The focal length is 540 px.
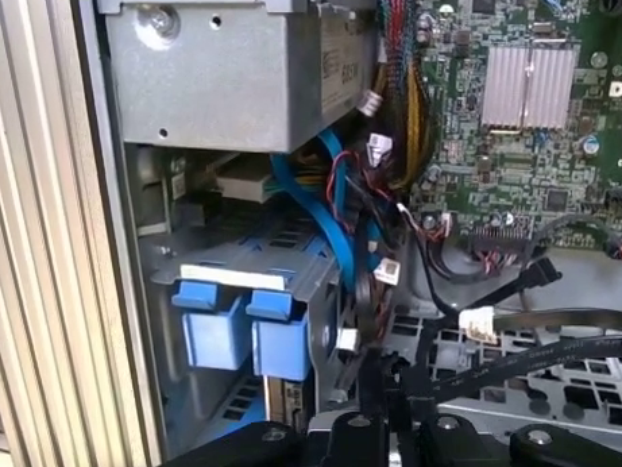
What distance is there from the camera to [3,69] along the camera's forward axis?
1.293 ft

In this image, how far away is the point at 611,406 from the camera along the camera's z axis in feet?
0.875

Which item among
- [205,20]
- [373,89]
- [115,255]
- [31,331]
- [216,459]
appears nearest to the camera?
[216,459]

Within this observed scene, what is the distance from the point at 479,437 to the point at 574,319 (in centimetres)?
10.9

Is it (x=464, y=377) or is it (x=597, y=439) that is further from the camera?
(x=597, y=439)

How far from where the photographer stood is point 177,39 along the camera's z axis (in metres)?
0.172

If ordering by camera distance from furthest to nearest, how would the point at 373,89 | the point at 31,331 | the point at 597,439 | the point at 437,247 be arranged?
the point at 31,331
the point at 437,247
the point at 373,89
the point at 597,439

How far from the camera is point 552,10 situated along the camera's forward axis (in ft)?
0.851

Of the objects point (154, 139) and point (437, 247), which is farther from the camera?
point (437, 247)

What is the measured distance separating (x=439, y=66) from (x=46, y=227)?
334 mm

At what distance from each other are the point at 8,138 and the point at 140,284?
270 mm

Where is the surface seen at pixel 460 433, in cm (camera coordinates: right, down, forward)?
(3.0, 4.0, 10.6)

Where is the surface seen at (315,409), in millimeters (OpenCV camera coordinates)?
(2, 80, 243)

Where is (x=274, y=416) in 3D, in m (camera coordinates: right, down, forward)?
(-0.016, 0.081, 0.239)

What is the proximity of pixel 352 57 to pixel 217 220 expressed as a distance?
102 millimetres

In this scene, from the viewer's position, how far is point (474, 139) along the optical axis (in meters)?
0.295

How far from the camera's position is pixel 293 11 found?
15.9 centimetres

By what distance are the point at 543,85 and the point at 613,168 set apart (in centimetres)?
6.2

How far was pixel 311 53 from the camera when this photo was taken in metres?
0.185

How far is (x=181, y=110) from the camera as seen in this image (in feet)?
0.593

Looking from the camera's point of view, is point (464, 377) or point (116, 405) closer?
point (464, 377)

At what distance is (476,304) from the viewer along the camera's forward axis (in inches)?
12.71

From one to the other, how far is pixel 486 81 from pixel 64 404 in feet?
1.527
